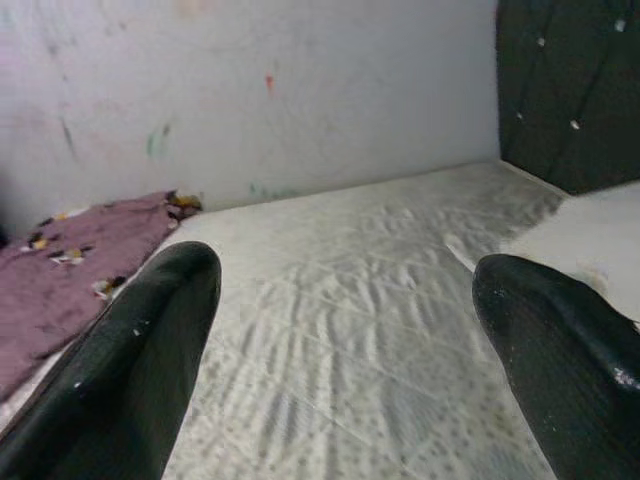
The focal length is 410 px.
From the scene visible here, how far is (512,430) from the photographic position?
0.440m

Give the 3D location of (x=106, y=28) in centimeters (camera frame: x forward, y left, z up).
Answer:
(127.9, 68.9, 67.1)

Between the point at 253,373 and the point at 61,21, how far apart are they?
132.7cm

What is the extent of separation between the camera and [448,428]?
454 millimetres

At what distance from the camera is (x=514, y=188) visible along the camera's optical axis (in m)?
1.083

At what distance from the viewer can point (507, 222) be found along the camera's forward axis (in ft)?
2.971

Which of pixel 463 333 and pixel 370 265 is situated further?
pixel 370 265

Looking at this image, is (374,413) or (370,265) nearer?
(374,413)

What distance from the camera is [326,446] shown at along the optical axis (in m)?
0.460

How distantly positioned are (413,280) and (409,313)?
10.6cm

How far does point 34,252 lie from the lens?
1.298 metres

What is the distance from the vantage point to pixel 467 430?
1.471ft

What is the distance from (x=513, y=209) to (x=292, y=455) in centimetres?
76.3

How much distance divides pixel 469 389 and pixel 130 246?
3.412 feet

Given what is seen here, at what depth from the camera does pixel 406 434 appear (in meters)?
0.456

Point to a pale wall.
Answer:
[301, 81]

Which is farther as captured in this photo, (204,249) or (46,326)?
(46,326)

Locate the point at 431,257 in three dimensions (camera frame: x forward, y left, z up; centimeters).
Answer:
(83.2, -21.8, -3.4)
